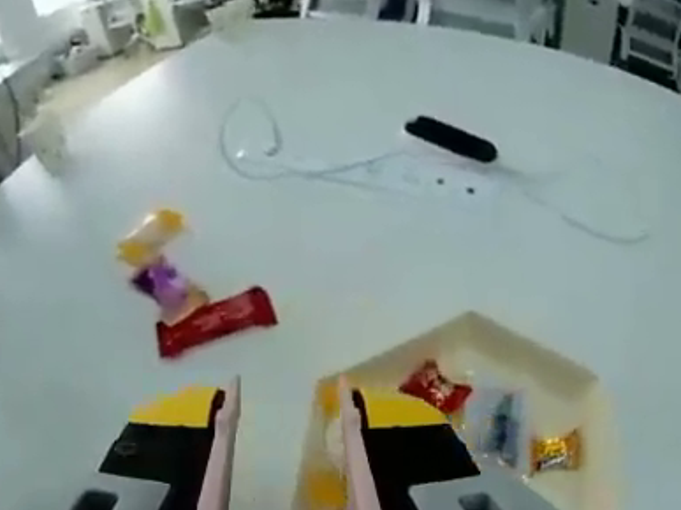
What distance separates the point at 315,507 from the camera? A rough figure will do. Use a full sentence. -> The depth of the point at 315,507 is 198 millimetres.
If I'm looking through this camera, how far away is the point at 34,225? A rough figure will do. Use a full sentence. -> The distance from the camera to the point at 34,225 is 397 millimetres.
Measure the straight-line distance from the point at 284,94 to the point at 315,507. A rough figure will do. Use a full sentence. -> From the point at 284,94 to the point at 315,507 it is 673 millimetres.
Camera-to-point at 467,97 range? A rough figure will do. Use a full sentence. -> The distance between the camera and the point at 467,97 comes out to 678 millimetres.
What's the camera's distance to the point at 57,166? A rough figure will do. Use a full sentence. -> The distance between the lens and the point at 57,166 is 506 millimetres.
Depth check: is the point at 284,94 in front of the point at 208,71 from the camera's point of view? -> yep
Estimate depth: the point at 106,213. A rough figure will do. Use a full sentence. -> The range from the camera to the point at 106,213 is 418 millimetres.
